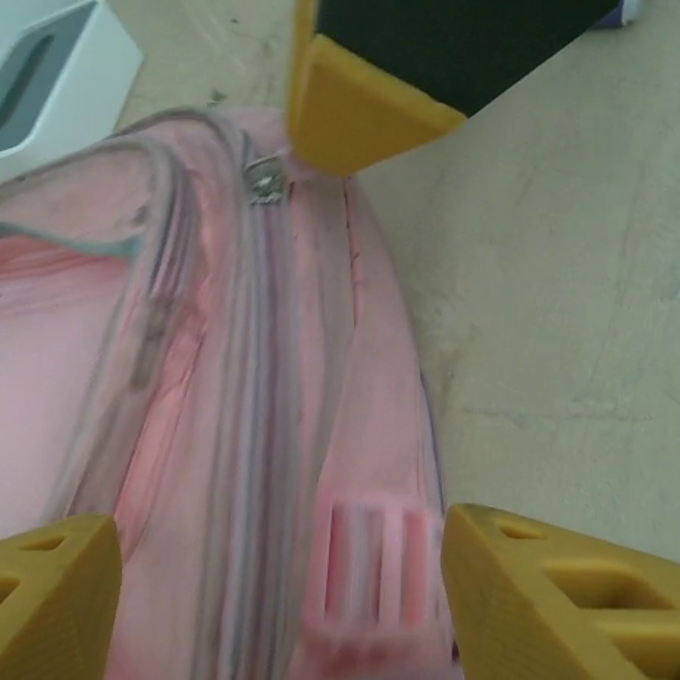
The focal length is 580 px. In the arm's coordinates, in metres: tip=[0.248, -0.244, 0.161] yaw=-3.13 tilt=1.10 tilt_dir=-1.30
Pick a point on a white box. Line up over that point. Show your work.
White box: pixel (53, 96)
Going straight down, the gripper lands at: (471, 628)
Error right in the picture: about -0.228 m
Error up in the picture: about 0.360 m
Picture right, in the arm's axes = (cos(yaw), sin(yaw)) = (cos(-3.13), sin(-3.13)) = (-1.000, -0.012)
Picture up, in the arm's axes = (-sin(yaw), cos(yaw)) = (0.012, -1.000)
Move = error right * picture right + error up * picture up = -0.228 * (-1.000, -0.012) + 0.360 * (0.012, -1.000) = (0.232, -0.357) m
Target = tip + move = (0.248, -0.244) + (0.232, -0.357) = (0.480, -0.601) m
Distance to move = sqrt(0.232^2 + (-0.357)^2) = 0.426 m
Lined up to begin with (within 0.02 m)? 0.426 >= 0.02, so no
